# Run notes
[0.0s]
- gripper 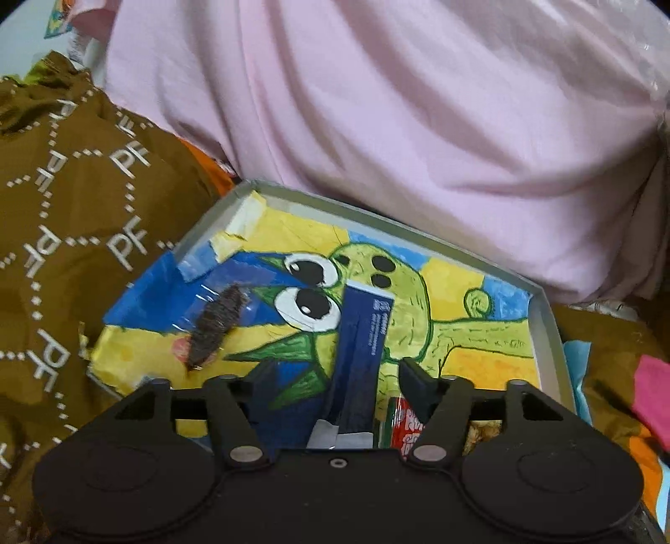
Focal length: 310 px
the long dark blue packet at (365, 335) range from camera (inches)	9.5
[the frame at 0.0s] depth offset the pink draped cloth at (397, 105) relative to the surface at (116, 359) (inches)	4.8
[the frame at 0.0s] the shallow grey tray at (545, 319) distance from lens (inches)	11.3
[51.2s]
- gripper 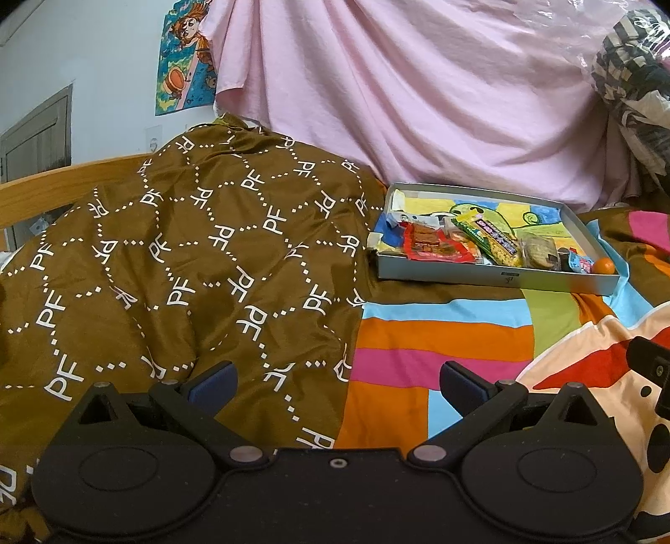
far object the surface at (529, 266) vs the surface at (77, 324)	surface at (529, 266)
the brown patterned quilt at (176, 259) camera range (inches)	11.8
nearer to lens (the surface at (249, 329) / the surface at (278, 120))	surface at (249, 329)
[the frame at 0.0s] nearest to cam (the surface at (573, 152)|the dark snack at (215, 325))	dark snack at (215, 325)
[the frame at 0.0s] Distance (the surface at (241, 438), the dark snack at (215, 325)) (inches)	6.6
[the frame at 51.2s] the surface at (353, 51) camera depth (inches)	19.4
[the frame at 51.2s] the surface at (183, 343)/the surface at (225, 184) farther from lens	surface at (225, 184)
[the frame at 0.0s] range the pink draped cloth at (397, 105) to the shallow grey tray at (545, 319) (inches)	10.8
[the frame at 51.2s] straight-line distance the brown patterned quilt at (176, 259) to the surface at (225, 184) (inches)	5.1
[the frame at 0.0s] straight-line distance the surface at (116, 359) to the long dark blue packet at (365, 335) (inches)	7.1
